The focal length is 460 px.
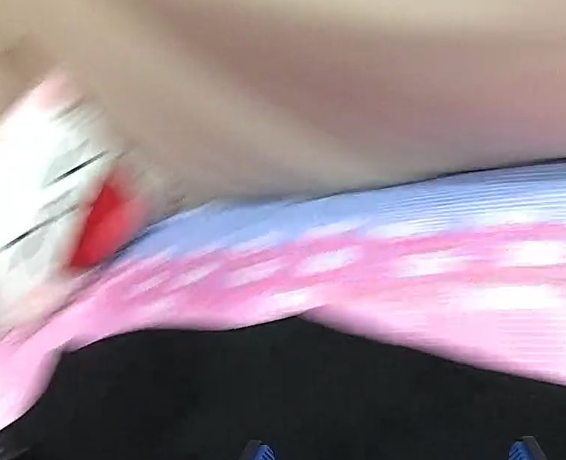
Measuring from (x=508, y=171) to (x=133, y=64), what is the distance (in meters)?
0.427

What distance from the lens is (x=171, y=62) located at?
0.477 meters

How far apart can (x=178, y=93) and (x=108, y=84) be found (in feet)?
0.398

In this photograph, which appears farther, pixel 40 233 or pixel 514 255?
pixel 40 233

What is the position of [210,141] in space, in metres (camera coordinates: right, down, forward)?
(-0.089, -0.107, 0.549)

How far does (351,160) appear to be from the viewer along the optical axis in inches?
19.06

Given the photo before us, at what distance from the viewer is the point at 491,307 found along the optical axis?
0.876ft

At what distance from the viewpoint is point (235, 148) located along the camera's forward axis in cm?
54.0

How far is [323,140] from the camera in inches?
18.98

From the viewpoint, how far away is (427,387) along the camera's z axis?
216 millimetres

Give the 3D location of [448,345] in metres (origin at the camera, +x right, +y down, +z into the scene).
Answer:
(0.092, 0.064, 0.242)

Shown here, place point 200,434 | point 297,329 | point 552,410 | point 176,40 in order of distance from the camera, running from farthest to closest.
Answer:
point 176,40 > point 297,329 > point 200,434 > point 552,410

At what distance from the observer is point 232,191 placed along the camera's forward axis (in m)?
0.599

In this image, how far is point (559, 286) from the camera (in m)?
0.260

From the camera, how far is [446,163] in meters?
0.436

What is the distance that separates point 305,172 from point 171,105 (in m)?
0.182

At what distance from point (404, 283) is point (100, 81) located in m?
0.465

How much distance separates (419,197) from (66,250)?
548 mm

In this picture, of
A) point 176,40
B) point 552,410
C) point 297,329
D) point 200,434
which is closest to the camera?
point 552,410

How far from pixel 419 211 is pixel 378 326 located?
6.65 inches

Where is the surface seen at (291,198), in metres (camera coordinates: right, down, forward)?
(0.010, -0.038, 0.561)

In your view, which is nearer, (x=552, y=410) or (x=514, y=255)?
(x=552, y=410)

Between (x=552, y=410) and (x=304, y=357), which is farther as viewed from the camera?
(x=304, y=357)
